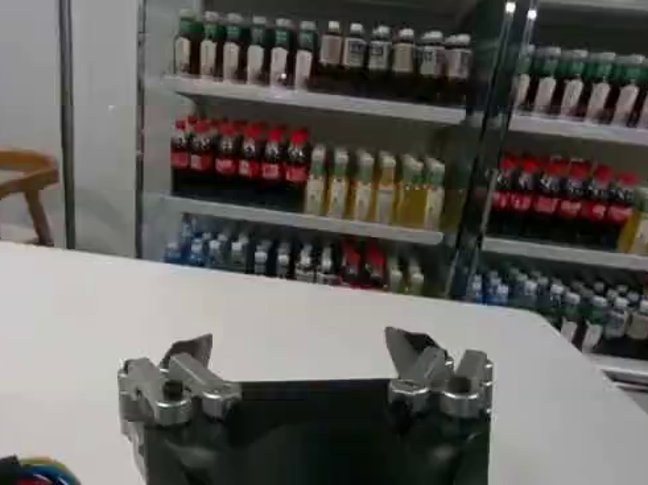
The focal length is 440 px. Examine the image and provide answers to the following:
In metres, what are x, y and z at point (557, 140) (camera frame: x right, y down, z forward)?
(0.822, -0.360, 1.608)

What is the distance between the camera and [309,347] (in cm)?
47.5

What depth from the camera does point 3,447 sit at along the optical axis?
28.2 cm

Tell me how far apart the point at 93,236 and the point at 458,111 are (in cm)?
168.1

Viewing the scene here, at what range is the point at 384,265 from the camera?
1.444 metres

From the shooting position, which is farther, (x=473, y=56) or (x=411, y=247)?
(x=411, y=247)

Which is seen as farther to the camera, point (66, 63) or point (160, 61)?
point (66, 63)

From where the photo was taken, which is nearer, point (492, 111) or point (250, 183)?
point (492, 111)

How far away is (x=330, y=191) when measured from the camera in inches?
53.11

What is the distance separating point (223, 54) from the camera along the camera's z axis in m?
1.277

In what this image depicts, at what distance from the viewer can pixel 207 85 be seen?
4.201ft

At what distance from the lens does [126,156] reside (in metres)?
1.889

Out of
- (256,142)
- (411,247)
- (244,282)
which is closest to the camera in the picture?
(244,282)

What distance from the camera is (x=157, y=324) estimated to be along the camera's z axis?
471mm

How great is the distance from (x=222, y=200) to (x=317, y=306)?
86.8cm

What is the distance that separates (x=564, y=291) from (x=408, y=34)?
917 mm

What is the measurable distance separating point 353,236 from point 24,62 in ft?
5.304

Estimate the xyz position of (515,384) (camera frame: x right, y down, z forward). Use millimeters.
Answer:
(197, 147, 464)

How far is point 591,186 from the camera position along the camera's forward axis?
1353 mm

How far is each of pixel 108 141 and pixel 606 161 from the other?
6.512ft

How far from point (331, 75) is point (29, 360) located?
1154mm

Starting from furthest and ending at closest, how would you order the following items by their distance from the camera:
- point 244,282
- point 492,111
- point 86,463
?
1. point 492,111
2. point 244,282
3. point 86,463

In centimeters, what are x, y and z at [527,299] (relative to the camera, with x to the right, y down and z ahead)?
(63.4, 18.1, 141.4)
